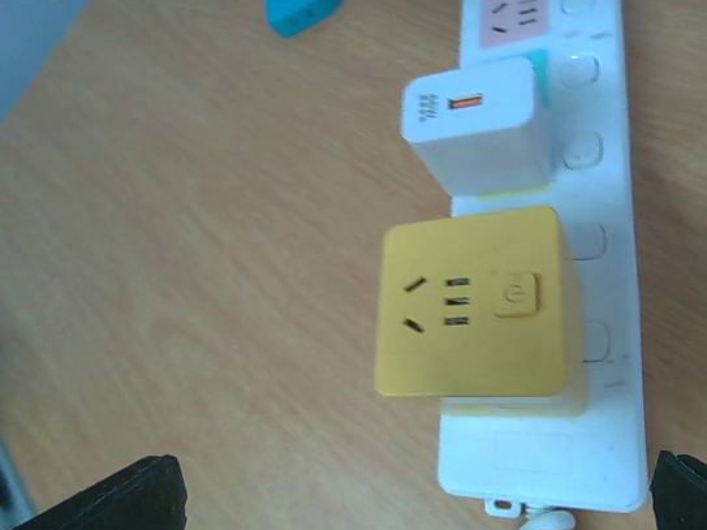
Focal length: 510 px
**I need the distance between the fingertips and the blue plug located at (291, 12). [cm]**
Measured from the fingertips, the blue plug located at (291, 12) is 35.1 centimeters away.

